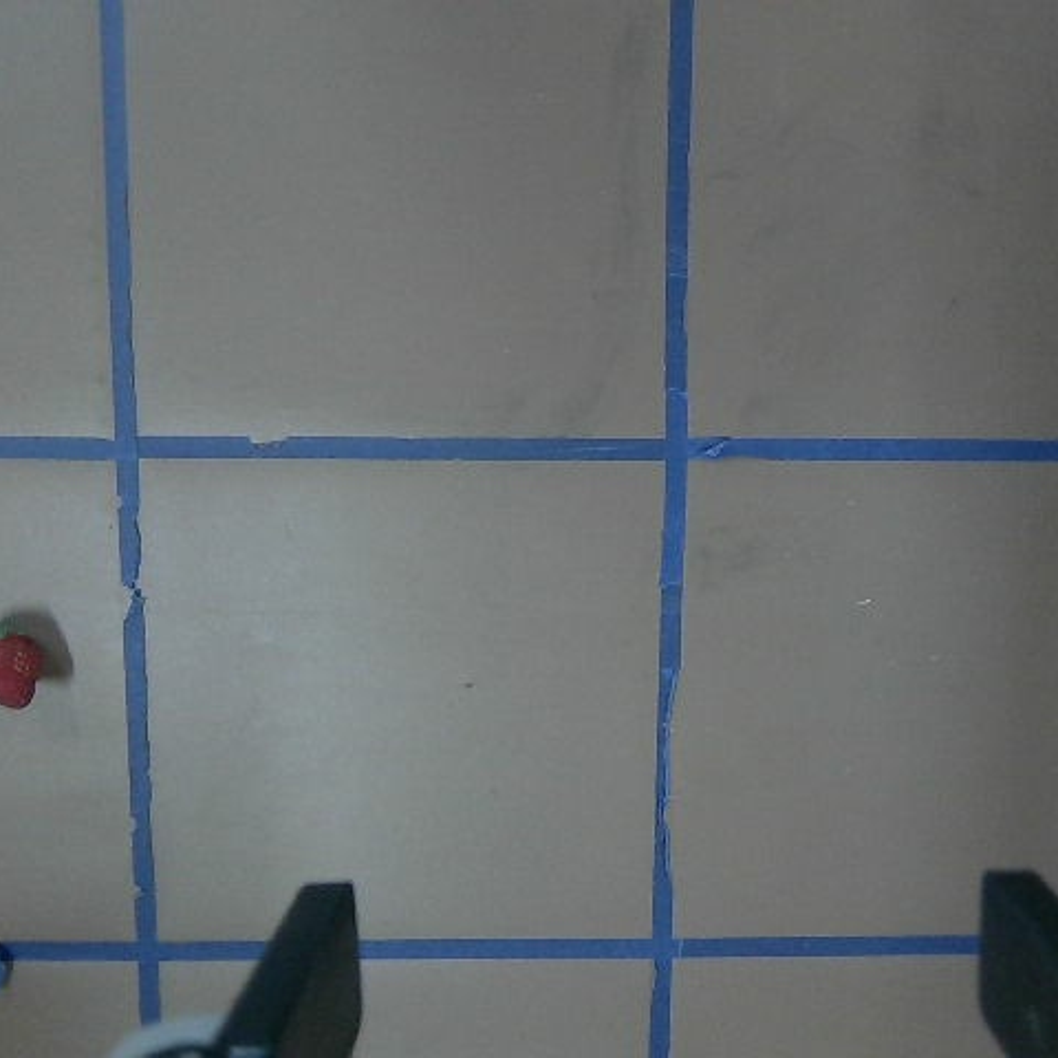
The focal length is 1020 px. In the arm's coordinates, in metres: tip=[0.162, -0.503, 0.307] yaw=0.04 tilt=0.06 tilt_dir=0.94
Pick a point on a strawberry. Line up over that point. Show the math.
Strawberry: at (1, 662)
Going straight down, the gripper lands at: (595, 620)
Error right in the picture ~ -0.252 m
Error up in the picture ~ -0.006 m
Picture right, in the arm's axes = (cos(yaw), sin(yaw)) = (cos(0.04), sin(0.04)) = (0.999, 0.040)
Picture up, in the arm's axes = (-sin(yaw), cos(yaw)) = (-0.040, 0.999)
Move = error right * picture right + error up * picture up = -0.252 * (0.999, 0.040) + (-0.006) * (-0.040, 0.999) = (-0.252, -0.016) m
New position = tip + move = (0.162, -0.503) + (-0.252, -0.016) = (-0.090, -0.519) m
Length of the move = sqrt((-0.252)**2 + (-0.016)**2) = 0.253 m
Lined up to begin with (within 0.02 m)? 0.253 >= 0.02, so no
